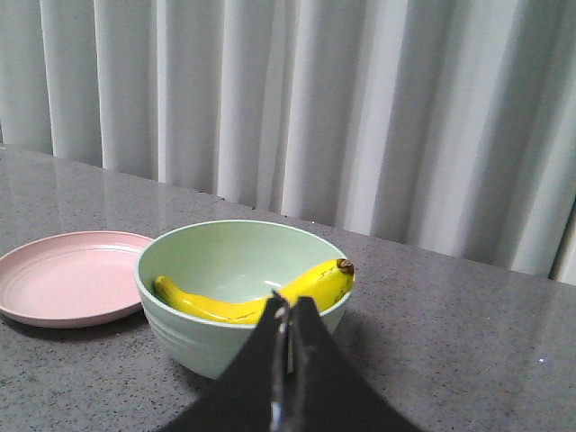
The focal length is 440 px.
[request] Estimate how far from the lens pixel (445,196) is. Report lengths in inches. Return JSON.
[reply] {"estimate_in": 27.3}
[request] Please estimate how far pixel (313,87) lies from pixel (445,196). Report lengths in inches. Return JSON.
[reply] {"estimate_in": 10.6}
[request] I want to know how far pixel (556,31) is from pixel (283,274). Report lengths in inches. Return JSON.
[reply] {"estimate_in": 19.2}
